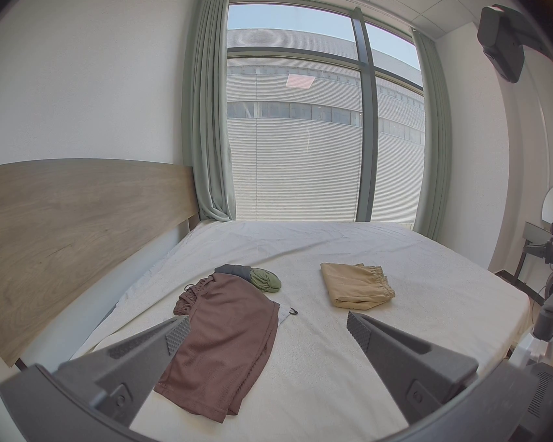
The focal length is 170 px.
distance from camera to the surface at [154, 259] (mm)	745
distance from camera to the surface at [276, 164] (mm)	1513
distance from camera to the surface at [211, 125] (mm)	1174
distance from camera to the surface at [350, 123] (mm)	1510
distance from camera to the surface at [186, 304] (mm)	402
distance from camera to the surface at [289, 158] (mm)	1519
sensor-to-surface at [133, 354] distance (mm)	37
